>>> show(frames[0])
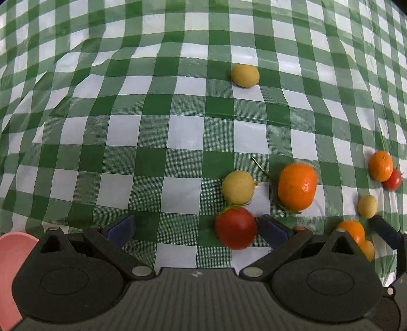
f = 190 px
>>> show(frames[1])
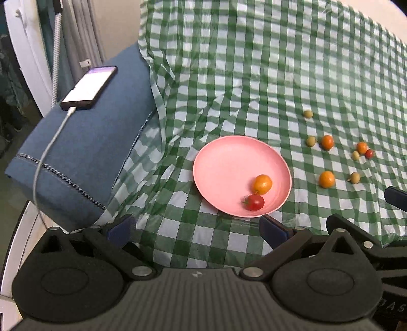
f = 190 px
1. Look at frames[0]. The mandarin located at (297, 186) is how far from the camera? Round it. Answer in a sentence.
The mandarin located at (297, 186) sits about 12 centimetres away.
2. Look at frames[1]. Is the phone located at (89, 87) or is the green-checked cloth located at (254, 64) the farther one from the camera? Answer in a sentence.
It's the green-checked cloth.
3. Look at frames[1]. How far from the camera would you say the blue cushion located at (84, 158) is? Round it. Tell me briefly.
Approximately 25 centimetres.
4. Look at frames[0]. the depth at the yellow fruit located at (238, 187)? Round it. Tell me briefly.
13 centimetres.
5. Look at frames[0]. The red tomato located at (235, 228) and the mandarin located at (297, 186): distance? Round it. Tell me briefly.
Straight line: 5 centimetres.
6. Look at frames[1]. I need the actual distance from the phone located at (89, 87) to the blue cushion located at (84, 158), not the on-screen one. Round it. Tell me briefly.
Somewhere around 16 centimetres.
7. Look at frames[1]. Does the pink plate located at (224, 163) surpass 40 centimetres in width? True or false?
False
